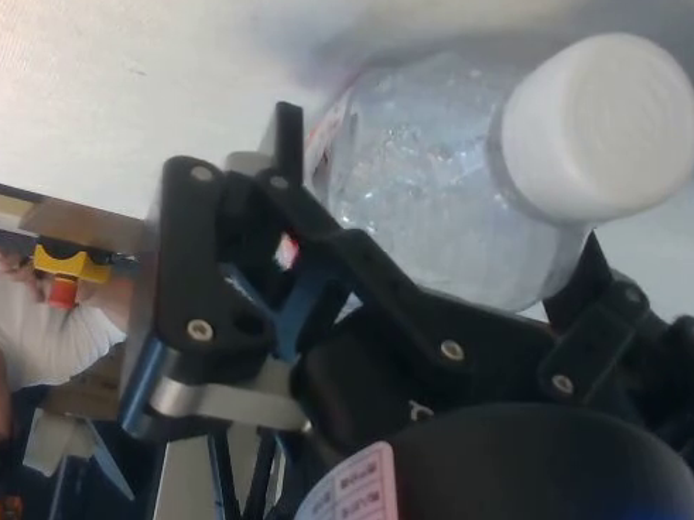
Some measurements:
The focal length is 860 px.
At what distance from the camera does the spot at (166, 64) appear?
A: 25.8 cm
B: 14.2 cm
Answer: A
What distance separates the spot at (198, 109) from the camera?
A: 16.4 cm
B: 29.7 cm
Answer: B
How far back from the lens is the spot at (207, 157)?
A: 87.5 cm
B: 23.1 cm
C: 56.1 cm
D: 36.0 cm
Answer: D
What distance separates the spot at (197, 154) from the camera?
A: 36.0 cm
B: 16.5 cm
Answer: A
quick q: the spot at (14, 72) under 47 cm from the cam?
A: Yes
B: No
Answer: A
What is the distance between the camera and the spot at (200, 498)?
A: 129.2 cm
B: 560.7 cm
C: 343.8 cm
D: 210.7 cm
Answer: A
